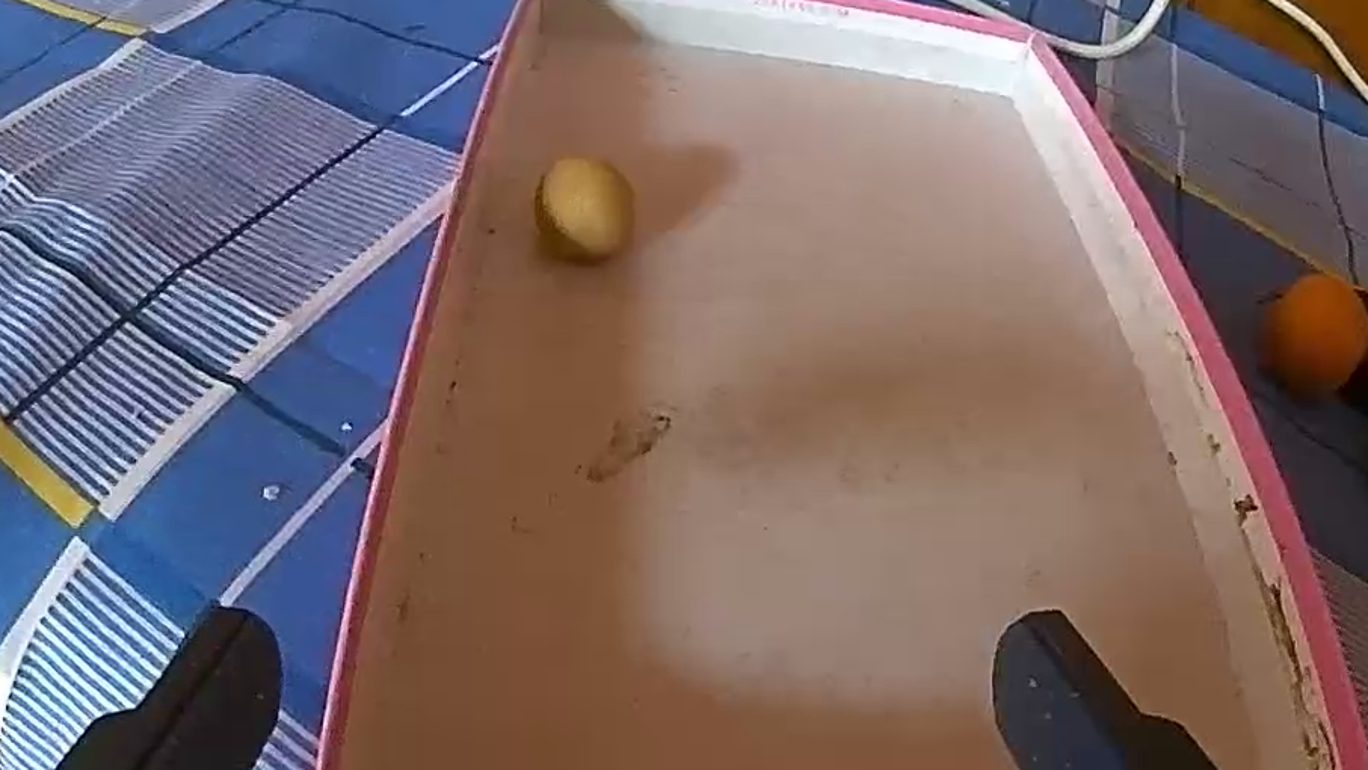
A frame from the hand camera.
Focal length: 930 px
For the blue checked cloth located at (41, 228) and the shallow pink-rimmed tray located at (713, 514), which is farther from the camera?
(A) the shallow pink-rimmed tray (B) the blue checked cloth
B
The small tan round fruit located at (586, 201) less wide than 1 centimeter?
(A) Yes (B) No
B
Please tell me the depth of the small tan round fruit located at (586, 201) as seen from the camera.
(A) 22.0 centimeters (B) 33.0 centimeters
A
